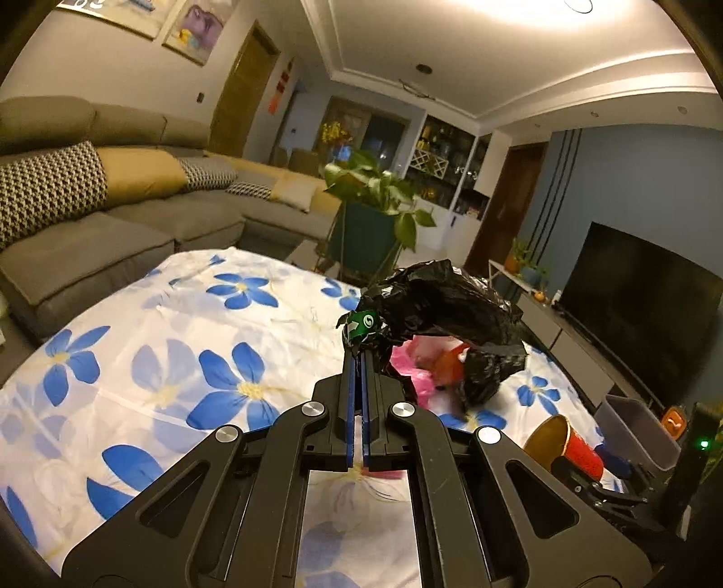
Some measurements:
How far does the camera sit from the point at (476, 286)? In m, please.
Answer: 0.121 meters.
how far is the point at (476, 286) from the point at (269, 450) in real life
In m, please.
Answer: 0.108 meters.
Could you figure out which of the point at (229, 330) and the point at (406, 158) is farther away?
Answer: The point at (406, 158).
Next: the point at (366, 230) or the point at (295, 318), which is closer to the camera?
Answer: The point at (295, 318).
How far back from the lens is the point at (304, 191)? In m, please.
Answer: 1.982 meters.
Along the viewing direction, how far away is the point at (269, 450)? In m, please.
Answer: 0.059 meters.
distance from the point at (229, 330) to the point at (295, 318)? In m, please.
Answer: 0.089 meters.
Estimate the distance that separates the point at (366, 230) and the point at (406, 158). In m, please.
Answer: 4.702 meters.
